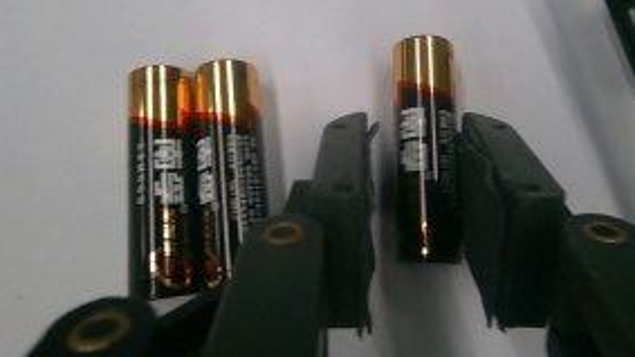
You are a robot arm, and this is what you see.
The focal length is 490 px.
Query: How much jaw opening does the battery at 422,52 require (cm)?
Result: Close to 1 cm.
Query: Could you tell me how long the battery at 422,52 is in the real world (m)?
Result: Maybe 0.04 m.
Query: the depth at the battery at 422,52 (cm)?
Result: Looks like 9 cm.
